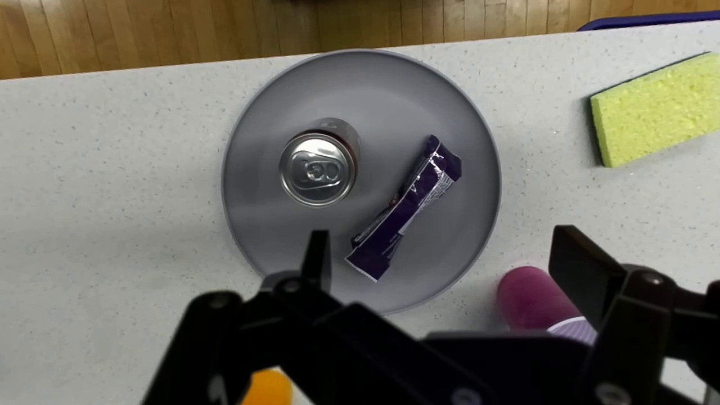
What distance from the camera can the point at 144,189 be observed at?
1.330ft

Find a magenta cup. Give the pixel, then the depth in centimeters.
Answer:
(531, 298), 37.1 centimeters

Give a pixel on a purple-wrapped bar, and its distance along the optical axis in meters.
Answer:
(404,207), 0.373 meters

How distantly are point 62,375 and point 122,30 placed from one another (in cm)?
102.6

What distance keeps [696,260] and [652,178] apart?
0.11 m

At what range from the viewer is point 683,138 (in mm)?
371

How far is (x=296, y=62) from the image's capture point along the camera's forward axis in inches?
14.45

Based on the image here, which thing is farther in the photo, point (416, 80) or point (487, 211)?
point (487, 211)

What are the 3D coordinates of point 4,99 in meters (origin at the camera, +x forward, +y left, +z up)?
(0.378, 0.331, 0.090)

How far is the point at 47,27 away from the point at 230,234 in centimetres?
118.2

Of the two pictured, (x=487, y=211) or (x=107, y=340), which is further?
(x=107, y=340)

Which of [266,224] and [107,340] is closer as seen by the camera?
[266,224]

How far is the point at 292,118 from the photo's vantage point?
0.38 m

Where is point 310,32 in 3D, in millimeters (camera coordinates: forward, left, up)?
(1169, 153, 471)

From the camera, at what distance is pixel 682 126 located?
0.37 meters

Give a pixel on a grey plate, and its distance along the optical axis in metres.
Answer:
[450, 242], 0.416 metres

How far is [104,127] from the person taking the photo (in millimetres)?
387

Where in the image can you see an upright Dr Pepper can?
(318, 168)

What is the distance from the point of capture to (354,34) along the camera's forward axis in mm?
1170

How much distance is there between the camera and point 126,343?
46.1cm

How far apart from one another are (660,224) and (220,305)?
0.46 metres
